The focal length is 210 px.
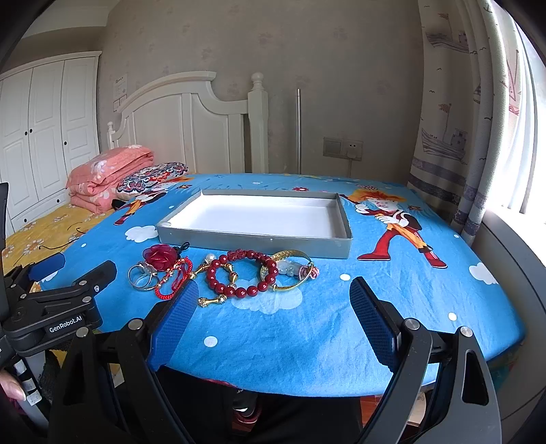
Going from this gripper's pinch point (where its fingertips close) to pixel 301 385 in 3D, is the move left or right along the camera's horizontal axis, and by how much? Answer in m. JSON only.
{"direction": "right", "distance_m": 0.020}

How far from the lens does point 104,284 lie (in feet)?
0.41

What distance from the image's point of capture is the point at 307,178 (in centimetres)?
60.6

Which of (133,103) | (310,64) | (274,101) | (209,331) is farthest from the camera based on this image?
(133,103)

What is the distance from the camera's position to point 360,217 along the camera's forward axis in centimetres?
38.1

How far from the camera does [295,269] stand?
0.789ft

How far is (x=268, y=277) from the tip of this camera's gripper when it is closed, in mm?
90

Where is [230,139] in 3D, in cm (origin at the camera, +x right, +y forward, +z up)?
(-21.6, 97.1, 42.6)

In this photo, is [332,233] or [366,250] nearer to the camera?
[366,250]

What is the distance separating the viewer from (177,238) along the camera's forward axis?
29.6 centimetres

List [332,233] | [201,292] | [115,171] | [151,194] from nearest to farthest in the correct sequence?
[201,292]
[332,233]
[151,194]
[115,171]

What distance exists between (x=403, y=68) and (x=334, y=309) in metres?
0.97

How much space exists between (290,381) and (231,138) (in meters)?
1.03

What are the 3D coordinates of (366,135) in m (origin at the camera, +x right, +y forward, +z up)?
(0.395, 0.783, 0.387)

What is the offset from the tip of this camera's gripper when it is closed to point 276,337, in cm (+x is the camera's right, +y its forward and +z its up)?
(0.1, 4.2, -6.4)

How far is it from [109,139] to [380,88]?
2052 millimetres

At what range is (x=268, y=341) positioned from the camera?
168 millimetres

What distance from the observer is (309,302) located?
20.8 cm

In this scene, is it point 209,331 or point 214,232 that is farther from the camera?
point 214,232

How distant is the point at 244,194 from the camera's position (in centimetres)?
43.1

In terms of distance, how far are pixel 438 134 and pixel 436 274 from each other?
1.513 feet

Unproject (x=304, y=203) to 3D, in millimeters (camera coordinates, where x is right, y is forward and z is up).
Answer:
(59, 412, 45)

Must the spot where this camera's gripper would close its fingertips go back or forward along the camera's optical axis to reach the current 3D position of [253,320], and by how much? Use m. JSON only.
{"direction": "forward", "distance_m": 0.059}

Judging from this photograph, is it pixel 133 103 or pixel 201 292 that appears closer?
pixel 201 292

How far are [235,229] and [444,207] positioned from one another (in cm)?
58.2

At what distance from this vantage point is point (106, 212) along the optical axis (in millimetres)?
867

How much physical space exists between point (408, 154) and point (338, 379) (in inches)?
36.12
